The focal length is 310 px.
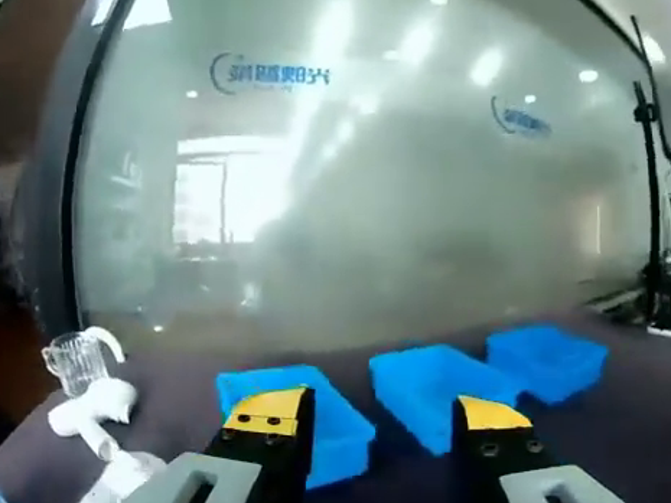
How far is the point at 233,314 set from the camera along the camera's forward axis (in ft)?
1.771

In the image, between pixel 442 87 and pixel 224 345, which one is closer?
pixel 224 345

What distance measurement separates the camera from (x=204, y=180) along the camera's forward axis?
517mm

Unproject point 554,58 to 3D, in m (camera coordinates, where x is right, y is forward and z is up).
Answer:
(0.699, 0.678, 0.677)

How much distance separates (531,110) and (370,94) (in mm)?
482

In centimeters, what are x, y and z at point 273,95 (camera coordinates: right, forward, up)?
(-12.9, 52.9, 29.8)

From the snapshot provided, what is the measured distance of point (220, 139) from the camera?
0.517 m

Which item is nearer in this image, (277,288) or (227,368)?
(227,368)

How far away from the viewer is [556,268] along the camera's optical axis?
708 mm

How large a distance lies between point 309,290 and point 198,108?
1.364 feet

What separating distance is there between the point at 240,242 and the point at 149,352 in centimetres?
29.4

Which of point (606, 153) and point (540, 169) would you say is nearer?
point (540, 169)

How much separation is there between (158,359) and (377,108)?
64.6 cm

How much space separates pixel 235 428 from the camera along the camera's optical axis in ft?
0.250

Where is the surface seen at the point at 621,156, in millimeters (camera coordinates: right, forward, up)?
(1131, 787, 416)

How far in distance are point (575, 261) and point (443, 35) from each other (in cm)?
76.2

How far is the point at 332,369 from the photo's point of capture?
0.482 m

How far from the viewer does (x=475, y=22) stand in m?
0.607

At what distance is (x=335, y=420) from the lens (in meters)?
0.268

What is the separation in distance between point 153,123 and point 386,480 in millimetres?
668

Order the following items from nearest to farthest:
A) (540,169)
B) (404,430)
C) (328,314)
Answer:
1. (404,430)
2. (328,314)
3. (540,169)

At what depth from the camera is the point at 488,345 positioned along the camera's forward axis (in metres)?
0.415

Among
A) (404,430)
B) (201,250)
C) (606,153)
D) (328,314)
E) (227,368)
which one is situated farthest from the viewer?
(606,153)
